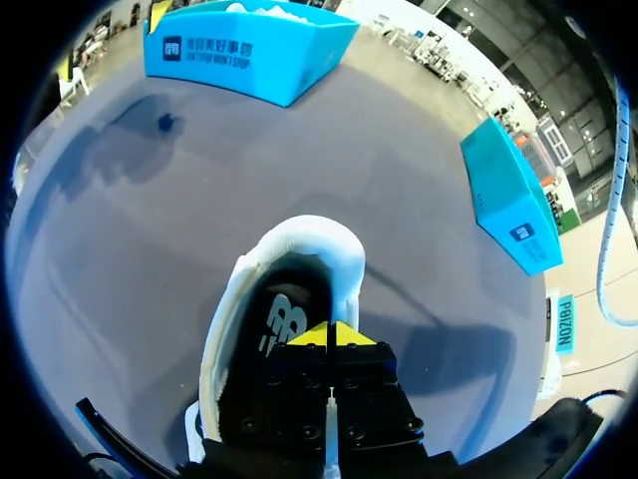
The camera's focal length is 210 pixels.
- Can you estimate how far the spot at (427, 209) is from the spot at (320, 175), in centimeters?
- 17.2 cm
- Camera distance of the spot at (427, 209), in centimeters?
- 29.8 cm
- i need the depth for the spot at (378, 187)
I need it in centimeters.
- 27.0 cm
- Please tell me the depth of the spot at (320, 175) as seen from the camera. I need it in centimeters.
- 24.1 cm
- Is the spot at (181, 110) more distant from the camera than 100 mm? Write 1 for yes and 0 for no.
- 1
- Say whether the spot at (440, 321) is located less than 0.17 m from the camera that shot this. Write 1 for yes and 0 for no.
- 0
